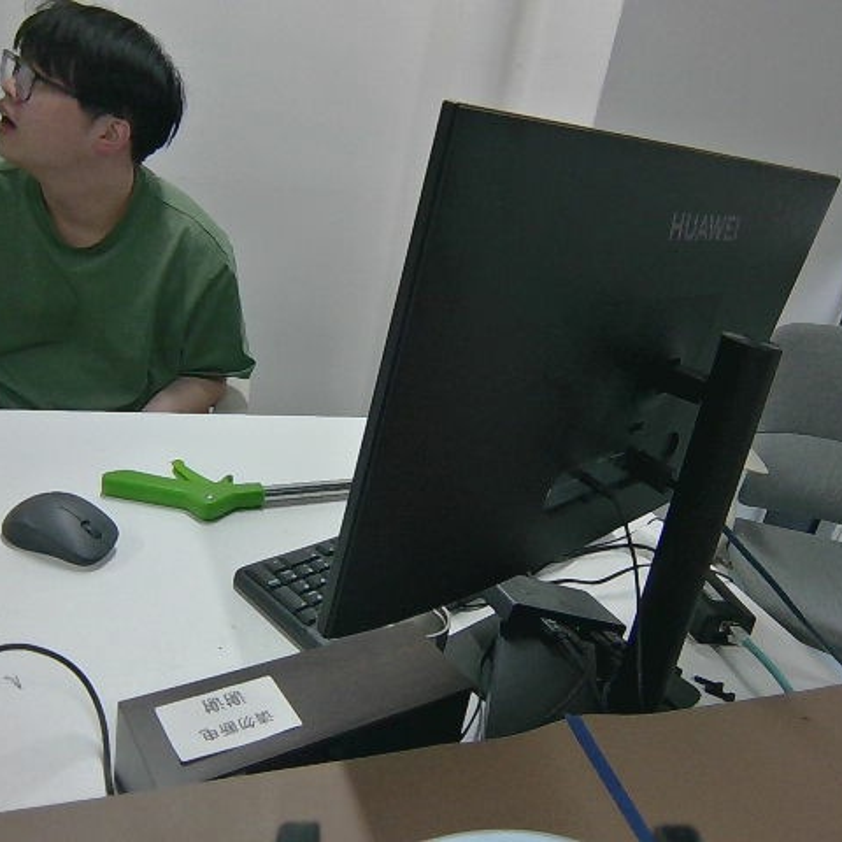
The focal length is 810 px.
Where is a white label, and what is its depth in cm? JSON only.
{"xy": [241, 714], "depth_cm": 51.5}
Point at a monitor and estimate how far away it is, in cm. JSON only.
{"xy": [583, 262], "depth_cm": 47.8}
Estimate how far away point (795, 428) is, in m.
1.80
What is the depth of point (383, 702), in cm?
54.7
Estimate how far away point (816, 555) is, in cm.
171.5
